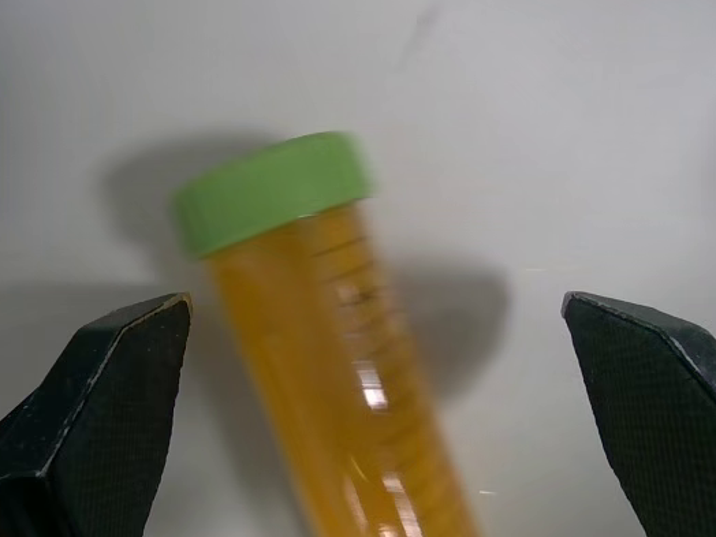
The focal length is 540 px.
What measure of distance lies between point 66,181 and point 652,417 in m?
0.113

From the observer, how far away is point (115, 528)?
6.6 cm

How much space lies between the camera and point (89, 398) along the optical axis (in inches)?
2.45

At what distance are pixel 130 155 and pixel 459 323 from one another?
7.9cm

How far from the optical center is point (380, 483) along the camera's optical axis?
95 millimetres

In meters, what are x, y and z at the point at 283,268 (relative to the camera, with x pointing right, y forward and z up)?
(-0.013, 0.093, 0.000)

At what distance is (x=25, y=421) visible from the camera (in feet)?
0.195

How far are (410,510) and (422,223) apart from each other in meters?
0.057

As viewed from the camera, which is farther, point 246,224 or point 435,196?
point 435,196

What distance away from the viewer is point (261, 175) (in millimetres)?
88

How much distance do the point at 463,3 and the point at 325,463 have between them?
0.102m

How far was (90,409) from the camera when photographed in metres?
0.062

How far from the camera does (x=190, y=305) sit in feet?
0.344

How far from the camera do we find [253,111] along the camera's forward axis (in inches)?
4.51

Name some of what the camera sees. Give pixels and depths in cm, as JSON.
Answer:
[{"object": "yellow-orange tube", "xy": [349, 388], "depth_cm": 9.5}]

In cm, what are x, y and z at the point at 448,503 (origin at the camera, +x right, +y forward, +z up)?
(1.7, 10.4, -4.4)
